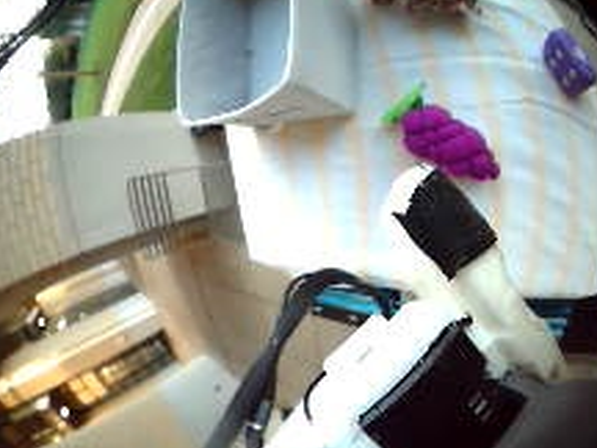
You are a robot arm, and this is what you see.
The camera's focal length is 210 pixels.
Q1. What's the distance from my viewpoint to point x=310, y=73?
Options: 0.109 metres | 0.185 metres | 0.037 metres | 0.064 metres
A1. 0.185 metres

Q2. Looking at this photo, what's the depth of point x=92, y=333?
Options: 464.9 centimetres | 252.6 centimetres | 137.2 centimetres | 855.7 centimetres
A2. 252.6 centimetres

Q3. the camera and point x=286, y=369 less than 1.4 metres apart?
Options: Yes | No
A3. No

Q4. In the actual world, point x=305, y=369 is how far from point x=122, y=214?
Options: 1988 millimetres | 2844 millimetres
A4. 1988 millimetres

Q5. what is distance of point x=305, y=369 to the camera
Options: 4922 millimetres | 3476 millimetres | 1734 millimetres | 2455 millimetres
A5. 1734 millimetres

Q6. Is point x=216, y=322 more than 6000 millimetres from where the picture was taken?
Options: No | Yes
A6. No

